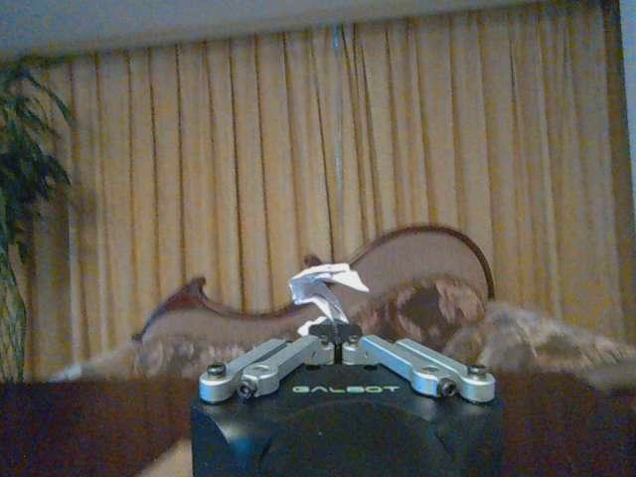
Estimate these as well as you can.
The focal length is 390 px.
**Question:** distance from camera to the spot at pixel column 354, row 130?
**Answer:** 234 centimetres

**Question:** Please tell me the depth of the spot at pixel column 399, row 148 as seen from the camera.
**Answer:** 233 centimetres

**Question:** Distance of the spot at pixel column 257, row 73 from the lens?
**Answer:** 239 centimetres

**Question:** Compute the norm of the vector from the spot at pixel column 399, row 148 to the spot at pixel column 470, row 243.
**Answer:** 82 centimetres

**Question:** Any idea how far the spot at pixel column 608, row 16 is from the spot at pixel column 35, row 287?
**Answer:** 388 centimetres

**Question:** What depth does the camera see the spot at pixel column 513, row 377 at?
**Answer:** 58 centimetres

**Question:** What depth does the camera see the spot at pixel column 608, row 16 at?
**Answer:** 223 centimetres

